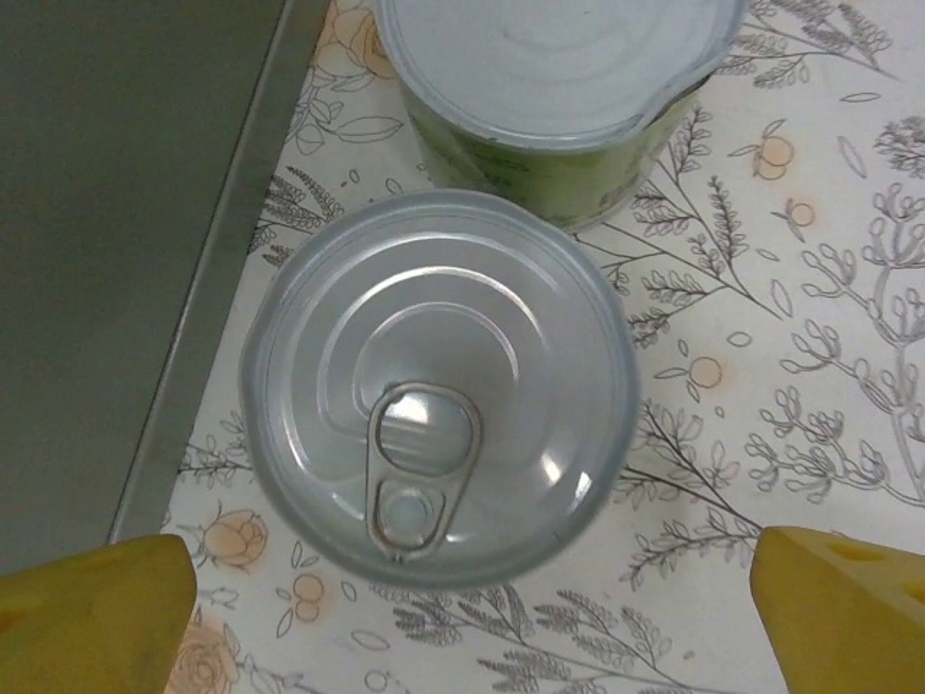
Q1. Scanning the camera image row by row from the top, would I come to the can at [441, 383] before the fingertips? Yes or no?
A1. yes

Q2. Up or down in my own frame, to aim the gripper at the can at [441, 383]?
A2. up

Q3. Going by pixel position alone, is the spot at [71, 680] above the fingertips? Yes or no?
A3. no

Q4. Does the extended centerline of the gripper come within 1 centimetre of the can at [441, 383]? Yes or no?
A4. no

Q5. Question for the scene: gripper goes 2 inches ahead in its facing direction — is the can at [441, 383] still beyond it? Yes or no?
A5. no

